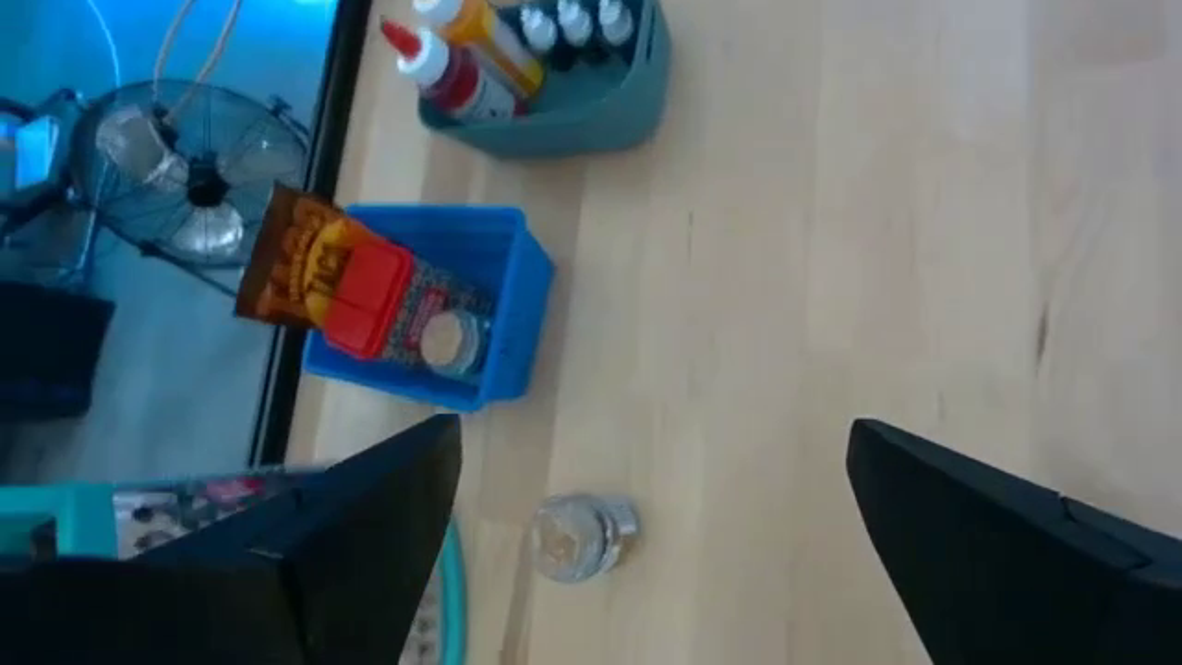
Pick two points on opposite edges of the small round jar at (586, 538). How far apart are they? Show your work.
True size: about 4.1 cm
Opposite edges: (586, 494), (586, 579)
Size in pixels = 579 - 494 = 85 px
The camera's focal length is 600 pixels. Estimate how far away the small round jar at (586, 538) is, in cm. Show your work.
Distance = focal length * true size / size in pixels = 600 * 4.1 / 85 = 28.9 cm
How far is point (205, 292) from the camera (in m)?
2.074
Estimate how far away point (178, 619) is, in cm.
4.5
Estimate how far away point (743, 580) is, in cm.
29.2
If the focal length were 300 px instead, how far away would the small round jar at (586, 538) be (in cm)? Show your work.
Distance = focal length * true size / size in pixels = 300 * 4.1 / 85 = 14.5 cm
